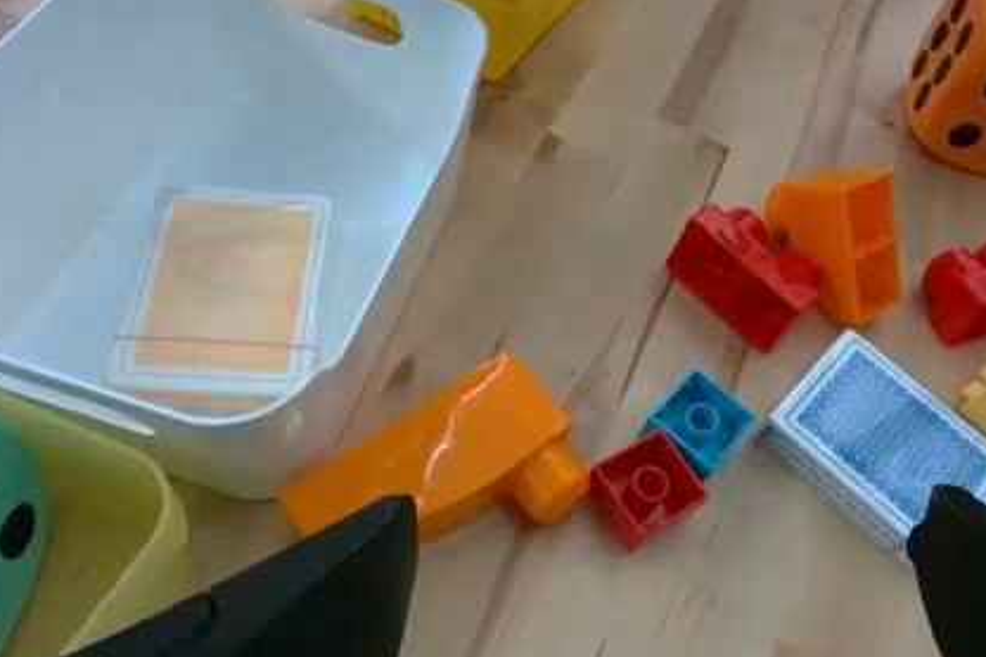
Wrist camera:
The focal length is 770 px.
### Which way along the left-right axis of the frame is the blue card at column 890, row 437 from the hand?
right

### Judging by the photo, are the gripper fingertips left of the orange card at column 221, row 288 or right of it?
right

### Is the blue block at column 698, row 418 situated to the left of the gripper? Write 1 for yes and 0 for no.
0

